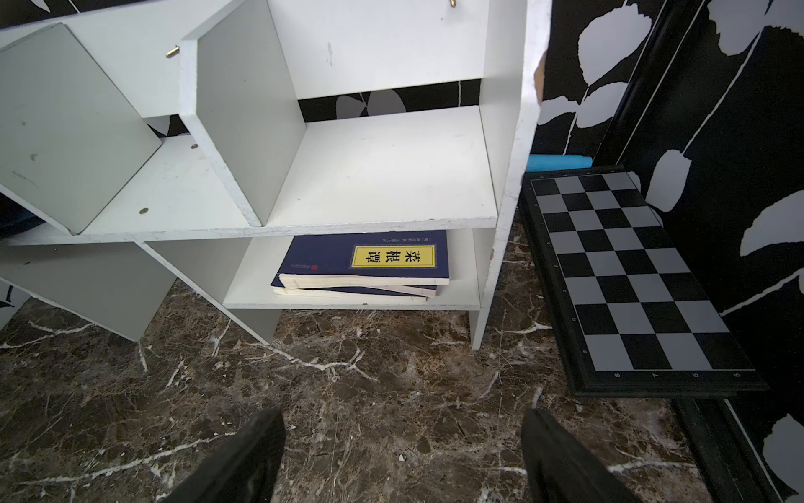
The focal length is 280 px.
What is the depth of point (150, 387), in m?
0.426
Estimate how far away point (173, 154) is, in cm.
31.1
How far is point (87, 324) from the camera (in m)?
0.510
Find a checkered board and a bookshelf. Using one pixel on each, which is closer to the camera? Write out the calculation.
Checkered board: at (646, 339), depth ≈ 33.6 cm
Bookshelf: at (264, 179), depth ≈ 22.8 cm
Comparison: 22.8 < 33.6
Answer: bookshelf
